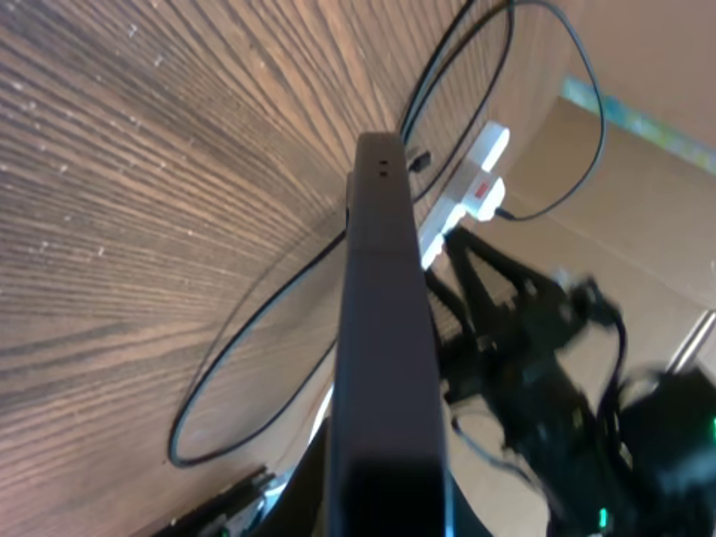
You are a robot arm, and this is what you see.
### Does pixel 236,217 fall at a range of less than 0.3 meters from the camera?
Yes.

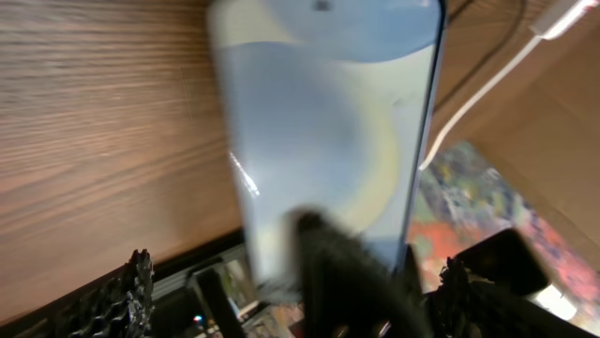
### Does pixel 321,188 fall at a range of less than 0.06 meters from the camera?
No.

